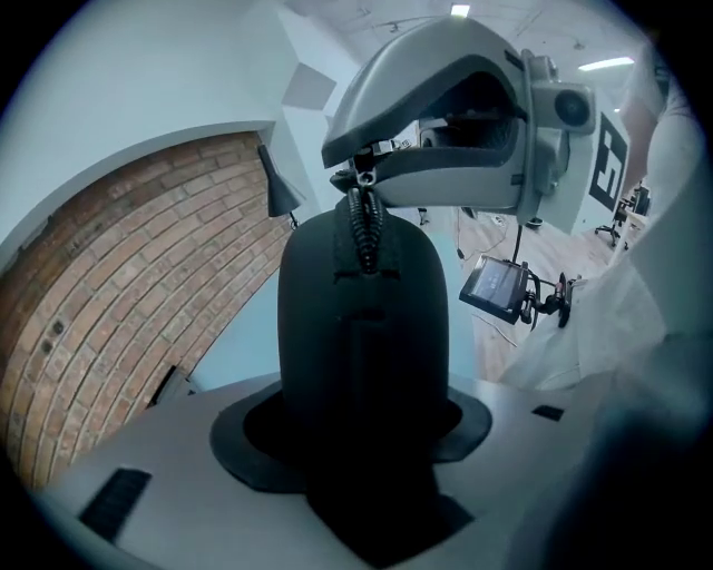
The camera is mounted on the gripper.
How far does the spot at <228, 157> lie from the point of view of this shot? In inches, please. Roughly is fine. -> Close to 21 inches.
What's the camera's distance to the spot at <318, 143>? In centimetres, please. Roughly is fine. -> 79 centimetres from the camera.
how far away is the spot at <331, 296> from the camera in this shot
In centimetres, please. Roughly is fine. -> The depth is 7 centimetres.
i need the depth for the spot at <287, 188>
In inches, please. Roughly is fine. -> About 20 inches from the camera.
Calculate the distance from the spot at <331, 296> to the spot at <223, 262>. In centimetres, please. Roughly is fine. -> roughly 72 centimetres
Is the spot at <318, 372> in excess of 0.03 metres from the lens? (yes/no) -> yes
